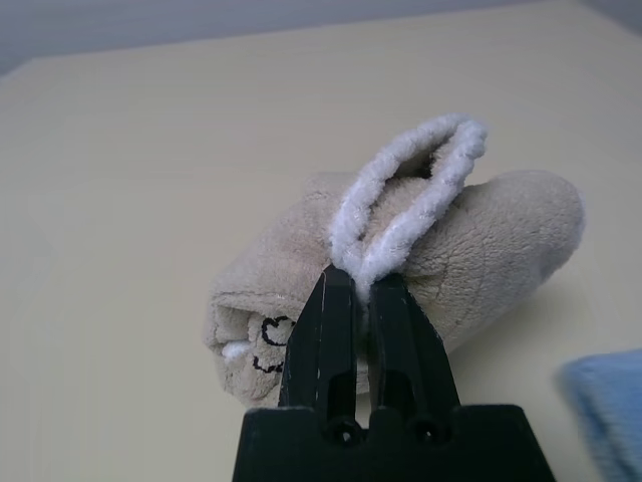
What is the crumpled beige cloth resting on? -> A pale tabletop
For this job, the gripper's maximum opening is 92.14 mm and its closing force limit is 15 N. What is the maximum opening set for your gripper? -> 92.14 mm
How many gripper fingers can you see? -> Two
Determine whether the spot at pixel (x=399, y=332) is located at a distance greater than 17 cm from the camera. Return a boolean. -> False
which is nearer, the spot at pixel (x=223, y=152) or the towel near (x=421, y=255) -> The towel near (x=421, y=255).
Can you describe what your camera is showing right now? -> My black gripper is pinching the white edge of a crumpled beige cloth on a pale tabletop, with part of a blue cloth at the right.
